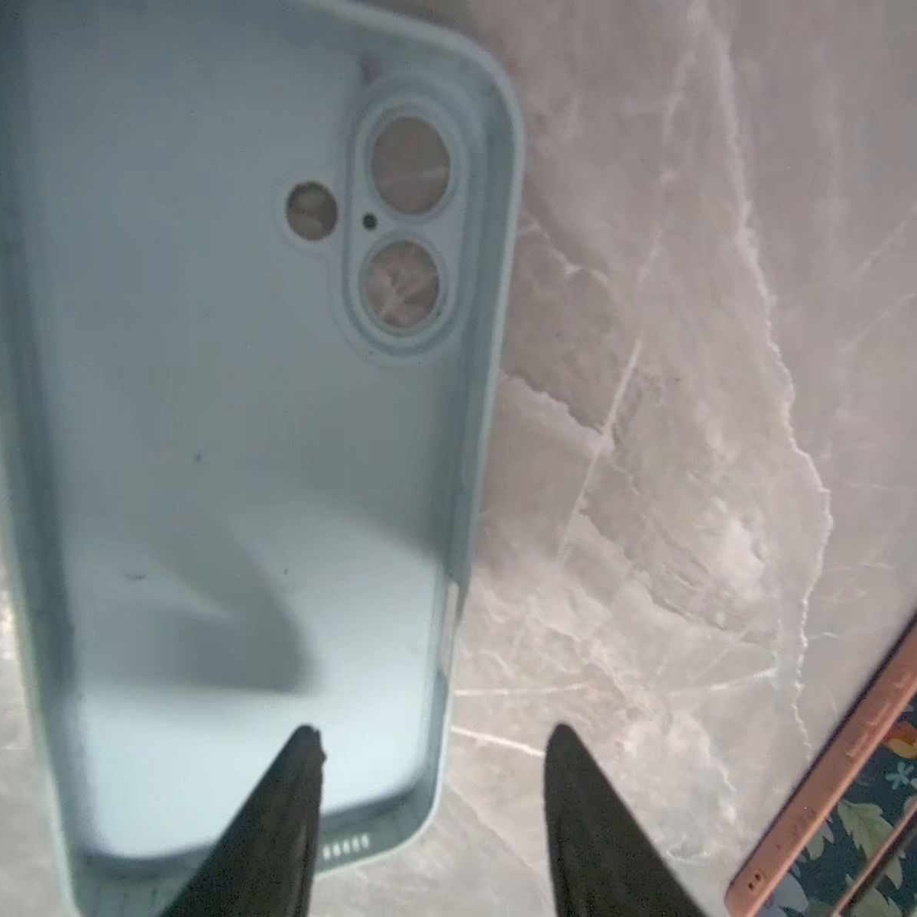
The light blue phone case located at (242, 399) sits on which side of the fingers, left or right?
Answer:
left
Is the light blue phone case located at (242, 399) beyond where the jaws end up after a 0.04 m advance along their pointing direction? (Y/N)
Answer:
N.
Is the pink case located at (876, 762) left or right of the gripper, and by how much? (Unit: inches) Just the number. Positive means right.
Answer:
6.9
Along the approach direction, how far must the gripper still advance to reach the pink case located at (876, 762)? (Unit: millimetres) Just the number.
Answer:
66
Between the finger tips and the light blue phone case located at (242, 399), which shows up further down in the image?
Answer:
The finger tips.
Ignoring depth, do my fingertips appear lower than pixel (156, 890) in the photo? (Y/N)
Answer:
N.
